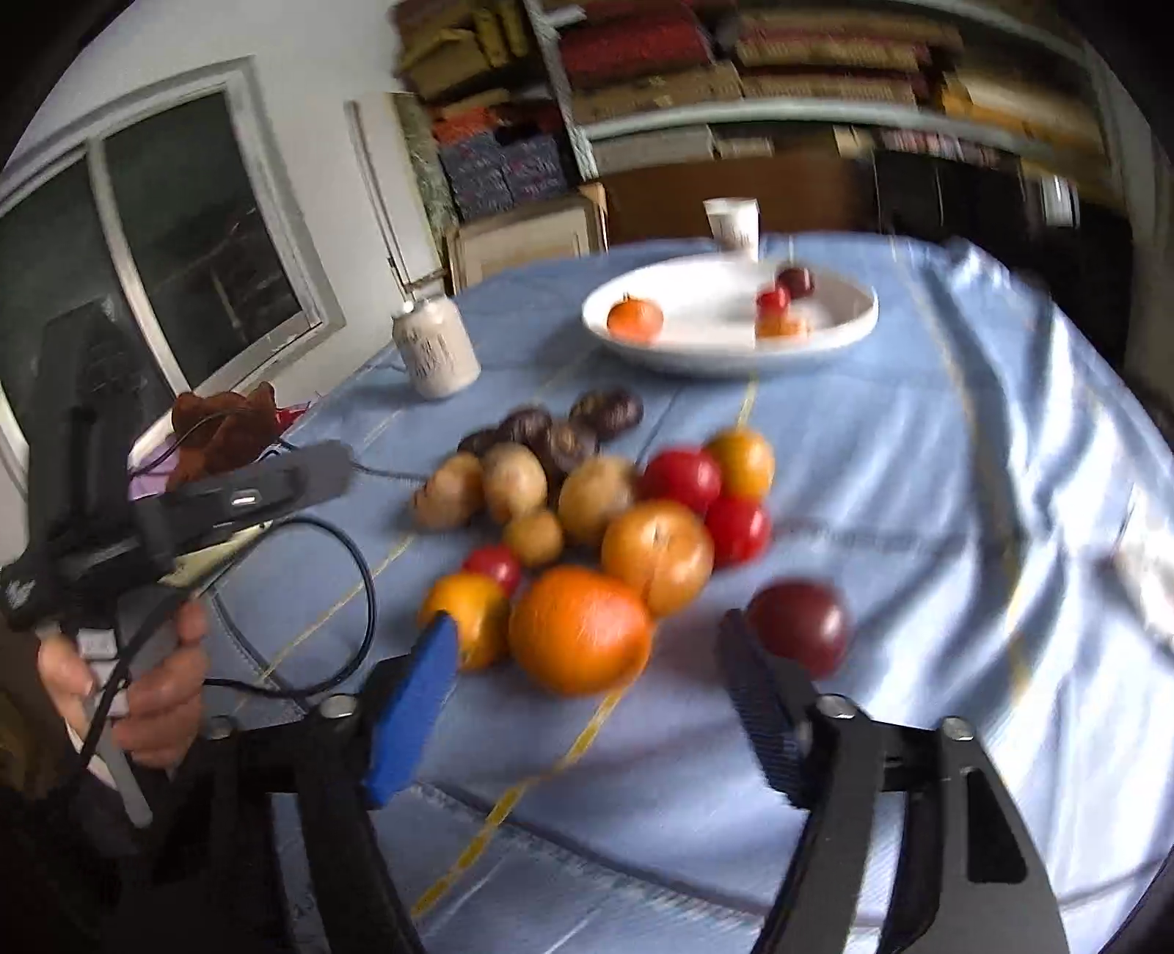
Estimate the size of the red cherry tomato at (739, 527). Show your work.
True span ≈ 2.7 cm
Edges: (732, 497), (747, 561)
Apparent span = sqrt((747 - 732)^2 + (561 - 497)^2) = 66 px
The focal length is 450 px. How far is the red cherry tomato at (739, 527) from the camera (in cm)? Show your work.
Depth = focal length * true span / apparent span = 450 * 2.7 / 66 = 18.4 cm
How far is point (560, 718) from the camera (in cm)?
15.0
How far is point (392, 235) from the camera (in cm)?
134.2
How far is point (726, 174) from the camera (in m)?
1.051
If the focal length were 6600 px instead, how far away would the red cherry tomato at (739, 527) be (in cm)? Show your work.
Depth = focal length * true span / apparent span = 6600 * 2.7 / 66 = 270.0 cm
